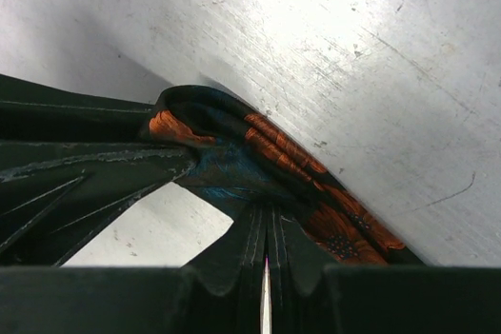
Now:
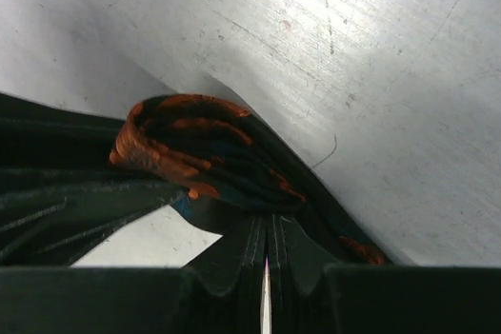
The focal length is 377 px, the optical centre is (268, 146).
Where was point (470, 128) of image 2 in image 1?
out of view
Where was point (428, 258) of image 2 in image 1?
out of view
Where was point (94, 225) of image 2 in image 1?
moved
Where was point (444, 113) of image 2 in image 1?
out of view
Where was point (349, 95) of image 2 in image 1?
out of view
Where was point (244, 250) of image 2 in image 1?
on the gripper
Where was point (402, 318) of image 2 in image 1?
on the gripper
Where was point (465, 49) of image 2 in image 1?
out of view
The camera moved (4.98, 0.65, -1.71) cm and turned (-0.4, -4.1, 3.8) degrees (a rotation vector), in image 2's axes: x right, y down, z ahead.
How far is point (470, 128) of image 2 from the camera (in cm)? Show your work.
Same point in image 1: out of view, so can't triangulate
Depth ≈ 10.5 cm
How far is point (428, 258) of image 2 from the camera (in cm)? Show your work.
Same point in image 1: out of view, so can't triangulate
Depth ≈ 13.6 cm
